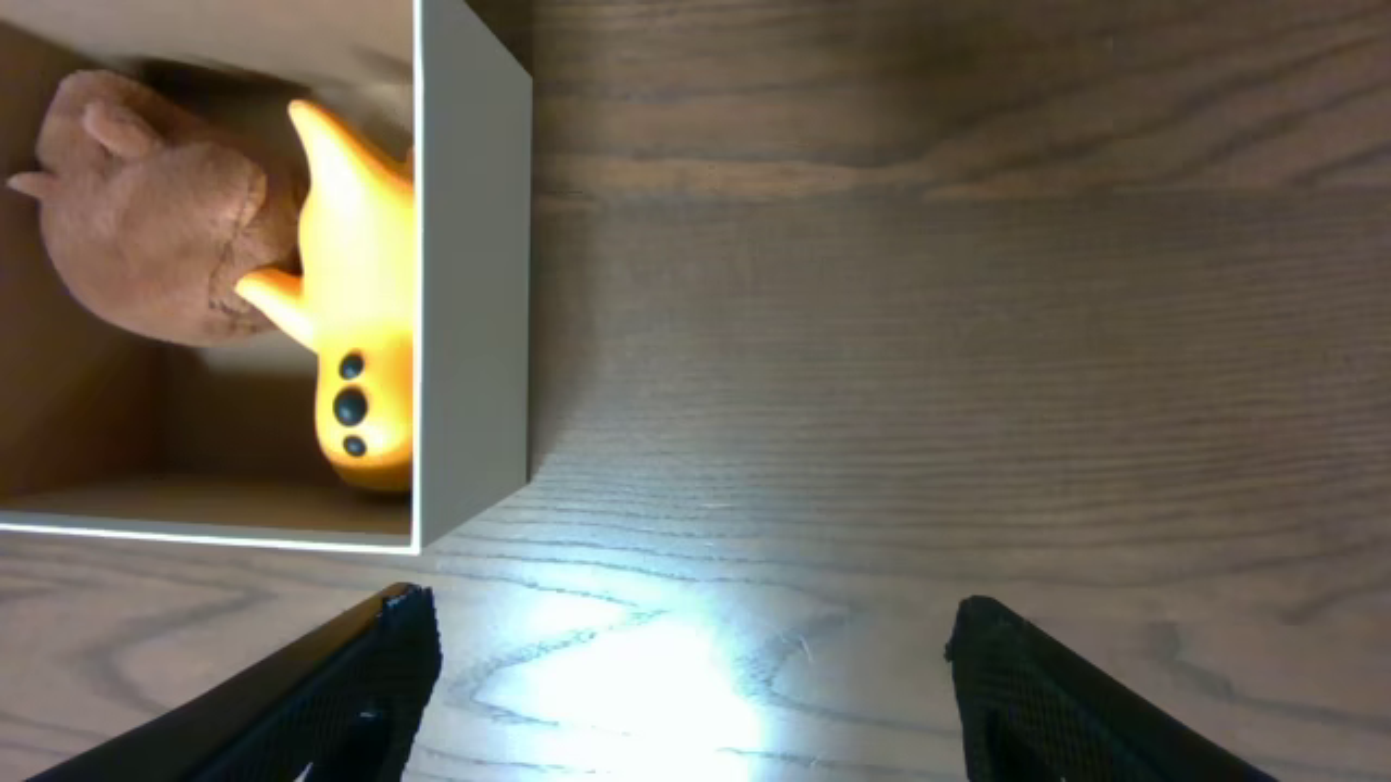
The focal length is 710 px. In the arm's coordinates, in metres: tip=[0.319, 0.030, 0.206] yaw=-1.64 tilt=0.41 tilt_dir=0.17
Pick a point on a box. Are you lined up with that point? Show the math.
Box: at (472, 283)
Spot straight below the gripper: (741, 453)
Gap right in the picture: about -0.095 m
Gap up in the picture: about 0.068 m
Picture right, in the arm's axes = (cos(yaw), sin(yaw)) = (cos(-1.64), sin(-1.64)) = (-0.069, -0.998)
Picture up, in the arm's axes = (-sin(yaw), cos(yaw)) = (0.998, -0.069)
Move = gap right * picture right + gap up * picture up = -0.095 * (-0.069, -0.998) + 0.068 * (0.998, -0.069) = (0.074, 0.090) m
New position = tip + move = (0.319, 0.030) + (0.074, 0.090) = (0.393, 0.120) m
Distance to move = sqrt(0.074^2 + 0.090^2) = 0.117 m
Lined up (within 0.02 m)? 0.117 >= 0.02, so no
